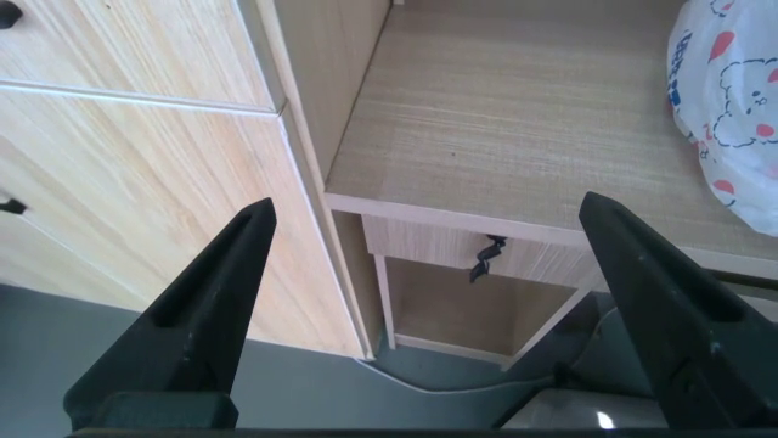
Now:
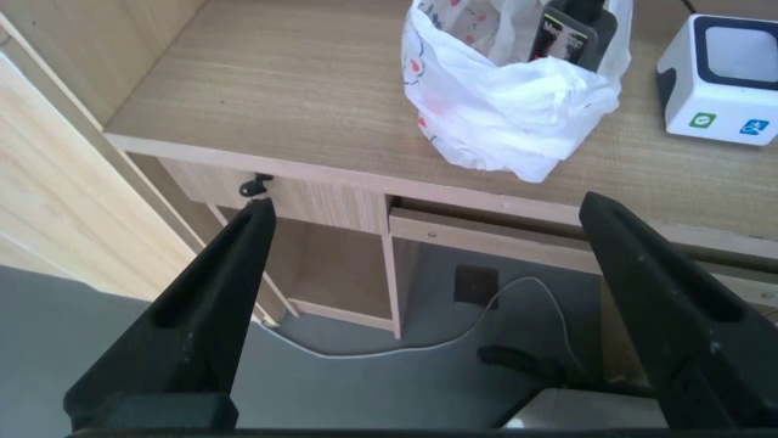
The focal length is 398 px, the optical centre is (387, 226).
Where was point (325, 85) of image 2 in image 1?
[562, 134]
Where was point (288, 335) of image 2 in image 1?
[386, 369]
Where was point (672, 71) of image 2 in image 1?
out of view
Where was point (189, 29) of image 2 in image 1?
[379, 65]
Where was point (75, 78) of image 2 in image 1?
[316, 135]
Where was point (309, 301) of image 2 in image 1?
[413, 335]
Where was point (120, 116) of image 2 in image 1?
[338, 172]
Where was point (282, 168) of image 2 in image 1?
[549, 235]
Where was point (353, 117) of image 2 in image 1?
[611, 173]
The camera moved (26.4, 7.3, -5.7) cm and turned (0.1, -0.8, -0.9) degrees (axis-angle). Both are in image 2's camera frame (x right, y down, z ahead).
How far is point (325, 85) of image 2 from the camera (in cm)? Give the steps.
Same point in image 1: (562, 134)
Lens distortion: small
Corrected for the turn = (562, 134) rotated by (-0.1, 0.8, 0.9) degrees = (570, 137)
Shift in x = 570 - 325 = 245 px
Pixels from centre = 570 - 387 = 183 px
Depth = (focal length × move right - pixels from centre × move ahead) / shift = (398 × 26.4 - 183 × (-5.7)) / 245 = (10507.2 - (-1043.1)) / 245 = 11550.3 / 245 = 47.1 cm
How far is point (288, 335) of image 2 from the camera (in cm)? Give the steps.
Same point in image 1: (386, 369)
Lens distortion: small
Corrected for the turn = (386, 369) rotated by (-0.1, 0.8, 0.9) degrees = (389, 370)
Shift in x = 389 - 288 = 101 px
Pixels from centre = 389 - 387 = 2 px
Depth = (focal length × move right - pixels from centre × move ahead) / shift = (398 × 26.4 - 2 × (-5.7)) / 101 = (10507.2 - (-11.4)) / 101 = 10518.6 / 101 = 104.1 cm
